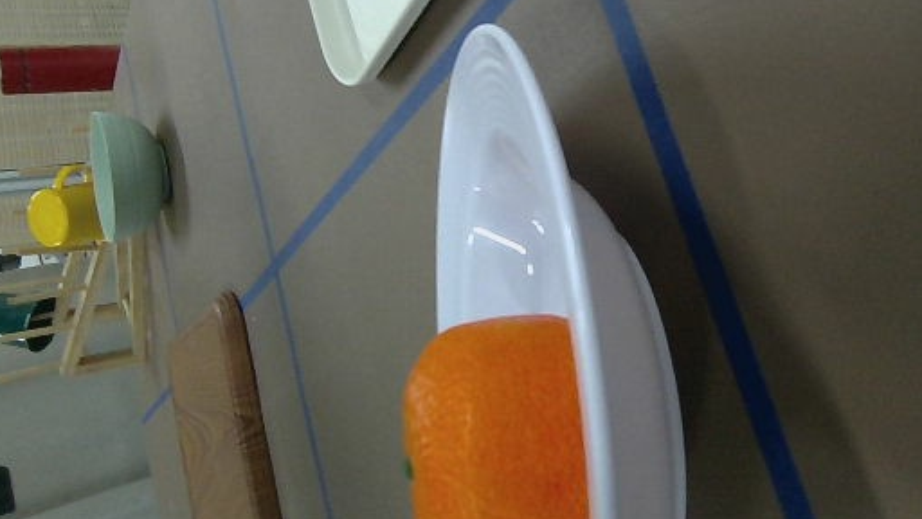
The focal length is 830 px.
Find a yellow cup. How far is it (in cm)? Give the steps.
Pixel: (60, 211)
Edges: (55, 179), (68, 246)
Size in the image = √((68 − 55)² + (246 − 179)²) = 68 px
Physical size ≈ 7.8 cm
Distance = focal length × physical size ÷ size in the image = 830 × 7.8 ÷ 68 = 95.2 cm
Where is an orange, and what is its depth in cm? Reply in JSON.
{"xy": [496, 456], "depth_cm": 16.7}
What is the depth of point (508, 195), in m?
0.290
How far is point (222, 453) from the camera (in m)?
0.712
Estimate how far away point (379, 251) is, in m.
0.422
